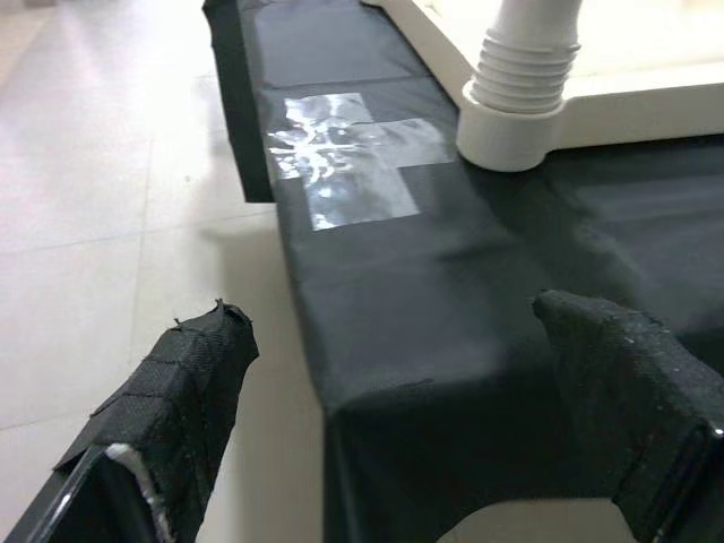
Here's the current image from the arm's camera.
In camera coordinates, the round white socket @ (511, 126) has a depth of 25.0 centimetres.
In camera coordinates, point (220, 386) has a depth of 8.3 centimetres.
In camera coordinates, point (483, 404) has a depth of 17.7 centimetres.
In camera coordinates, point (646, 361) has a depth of 7.0 centimetres.
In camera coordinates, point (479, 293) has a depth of 20.9 centimetres.
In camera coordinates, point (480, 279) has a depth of 21.5 centimetres.
